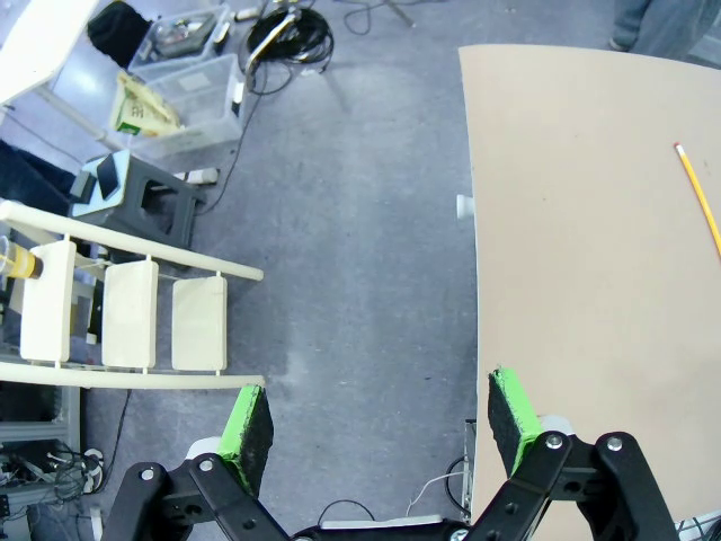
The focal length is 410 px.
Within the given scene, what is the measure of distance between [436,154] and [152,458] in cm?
160.4

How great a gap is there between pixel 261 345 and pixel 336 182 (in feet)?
2.066

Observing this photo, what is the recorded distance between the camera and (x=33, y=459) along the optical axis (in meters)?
1.226

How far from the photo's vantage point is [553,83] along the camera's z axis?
429mm

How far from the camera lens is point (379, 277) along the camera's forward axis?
4.309 ft

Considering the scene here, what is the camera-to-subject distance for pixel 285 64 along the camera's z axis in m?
1.642

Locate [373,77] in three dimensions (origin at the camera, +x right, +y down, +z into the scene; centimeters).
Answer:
(5.4, -80.0, 151.4)

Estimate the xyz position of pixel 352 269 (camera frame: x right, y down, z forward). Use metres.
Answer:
(-0.026, -0.020, 1.340)

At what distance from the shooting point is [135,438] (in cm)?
142.9

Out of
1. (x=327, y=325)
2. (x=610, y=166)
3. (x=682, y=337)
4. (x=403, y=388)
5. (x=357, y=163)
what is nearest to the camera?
(x=682, y=337)

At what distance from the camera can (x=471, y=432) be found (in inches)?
43.75

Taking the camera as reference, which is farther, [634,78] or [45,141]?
[45,141]

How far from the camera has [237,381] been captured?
4.021 ft

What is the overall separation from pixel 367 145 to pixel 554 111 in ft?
3.520

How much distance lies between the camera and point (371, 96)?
149.2cm

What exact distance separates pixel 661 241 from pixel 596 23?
1617 mm

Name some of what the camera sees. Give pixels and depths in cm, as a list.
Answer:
- stool (130, 193): 116.8 cm

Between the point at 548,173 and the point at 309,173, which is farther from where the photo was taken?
the point at 309,173
